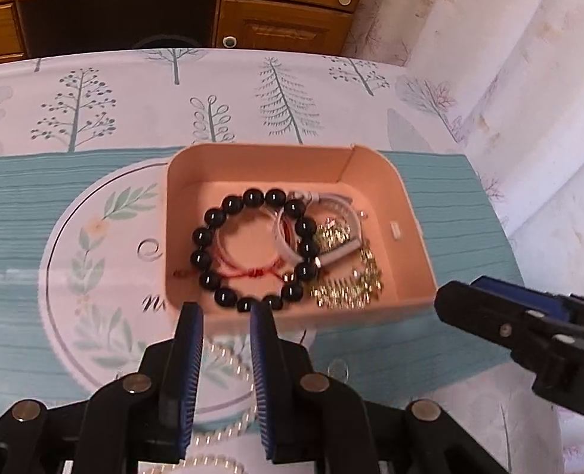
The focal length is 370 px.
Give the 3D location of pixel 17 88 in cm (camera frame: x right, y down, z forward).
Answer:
(-28.8, -15.8, 28.7)

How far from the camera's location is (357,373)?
246 mm

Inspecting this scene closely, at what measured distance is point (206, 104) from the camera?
334 mm

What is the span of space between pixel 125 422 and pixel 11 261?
0.231m

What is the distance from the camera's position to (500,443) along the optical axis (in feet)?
0.794

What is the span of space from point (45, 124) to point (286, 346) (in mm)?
316

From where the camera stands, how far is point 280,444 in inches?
2.68

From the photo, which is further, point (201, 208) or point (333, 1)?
point (333, 1)

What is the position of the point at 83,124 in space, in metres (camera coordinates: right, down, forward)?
(-0.189, -0.103, 0.286)

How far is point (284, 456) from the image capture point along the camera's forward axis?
70mm

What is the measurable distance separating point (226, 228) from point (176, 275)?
55 mm

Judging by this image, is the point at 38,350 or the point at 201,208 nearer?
the point at 38,350

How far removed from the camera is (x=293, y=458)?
0.231 feet

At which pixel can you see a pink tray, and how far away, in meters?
(411, 226), 0.264 meters

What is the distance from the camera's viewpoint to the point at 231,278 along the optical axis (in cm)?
25.2

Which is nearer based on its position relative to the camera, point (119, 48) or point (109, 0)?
point (109, 0)

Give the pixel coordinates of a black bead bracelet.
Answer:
[206, 232]

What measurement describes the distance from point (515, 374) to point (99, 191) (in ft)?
1.305

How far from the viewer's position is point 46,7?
58.5 cm
